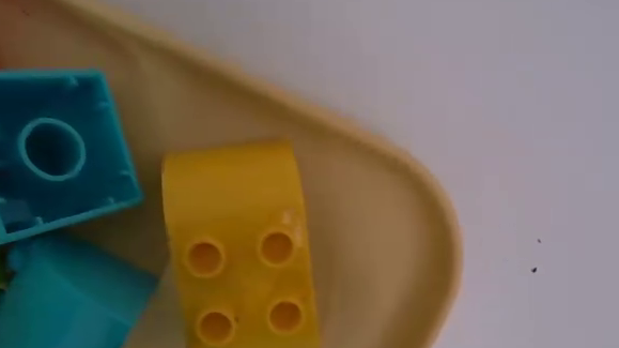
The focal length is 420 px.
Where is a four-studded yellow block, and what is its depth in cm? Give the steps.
Position in the image: (250, 269)
Opposite edges: (174, 271), (309, 252)
Size in pixels = √((309 − 174)² + (271 − 252)²) = 136 px
Real size ≈ 3.1 cm
Distance from the camera = focal length × real size ÷ size in pixels = 420 × 3.1 ÷ 136 = 9.6 cm
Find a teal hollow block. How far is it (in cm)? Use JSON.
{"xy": [53, 155], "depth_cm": 9.4}
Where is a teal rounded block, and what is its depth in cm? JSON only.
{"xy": [64, 322], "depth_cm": 9.0}
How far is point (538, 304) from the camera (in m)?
0.132
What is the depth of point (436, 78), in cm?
11.7
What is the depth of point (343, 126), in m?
0.111
